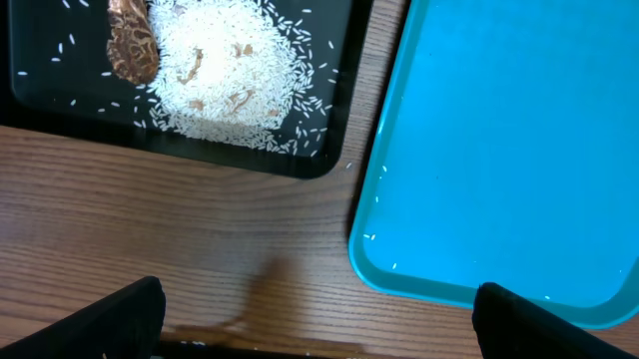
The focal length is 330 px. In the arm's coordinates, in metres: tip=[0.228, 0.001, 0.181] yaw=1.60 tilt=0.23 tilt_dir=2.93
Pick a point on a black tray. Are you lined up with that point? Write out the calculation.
Black tray: at (41, 93)
Where the gripper would land: (308, 174)
Error right in the picture ~ -0.209 m
Error up in the picture ~ 0.062 m
Picture right, in the arm's axes = (cos(yaw), sin(yaw)) = (cos(1.60), sin(1.60)) = (-0.029, 1.000)
Picture up, in the arm's axes = (-sin(yaw), cos(yaw)) = (-1.000, -0.029)
Move = error right * picture right + error up * picture up = -0.209 * (-0.029, 1.000) + 0.062 * (-1.000, -0.029) = (-0.056, -0.211) m
New position = tip + move = (0.228, 0.001) + (-0.056, -0.211) = (0.172, -0.210) m
Length of the move = sqrt((-0.056)**2 + (-0.211)**2) = 0.218 m
Lined up (within 0.02 m)? 0.218 >= 0.02, so no
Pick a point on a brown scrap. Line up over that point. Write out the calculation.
Brown scrap: at (198, 51)
Where the gripper would land: (308, 174)
Error right in the picture ~ -0.084 m
Error up in the picture ~ 0.094 m
Picture right, in the arm's axes = (cos(yaw), sin(yaw)) = (cos(1.60), sin(1.60)) = (-0.029, 1.000)
Picture up, in the arm's axes = (-sin(yaw), cos(yaw)) = (-1.000, -0.029)
Move = error right * picture right + error up * picture up = -0.084 * (-0.029, 1.000) + 0.094 * (-1.000, -0.029) = (-0.092, -0.087) m
New position = tip + move = (0.228, 0.001) + (-0.092, -0.087) = (0.136, -0.086) m
Length of the move = sqrt((-0.092)**2 + (-0.087)**2) = 0.127 m
Lined up to begin with (within 0.02 m)? 0.127 >= 0.02, so no
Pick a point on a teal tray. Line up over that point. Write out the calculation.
Teal tray: at (500, 199)
Where the gripper would land: (308, 174)
Error right in the picture ~ 0.175 m
Error up in the picture ~ -0.029 m
Picture right, in the arm's axes = (cos(yaw), sin(yaw)) = (cos(1.60), sin(1.60)) = (-0.029, 1.000)
Picture up, in the arm's axes = (-sin(yaw), cos(yaw)) = (-1.000, -0.029)
Move = error right * picture right + error up * picture up = 0.175 * (-0.029, 1.000) + (-0.029) * (-1.000, -0.029) = (0.024, 0.176) m
New position = tip + move = (0.228, 0.001) + (0.024, 0.176) = (0.252, 0.177) m
Length of the move = sqrt(0.024**2 + 0.176**2) = 0.178 m
Lined up to begin with (within 0.02 m)? 0.178 >= 0.02, so no
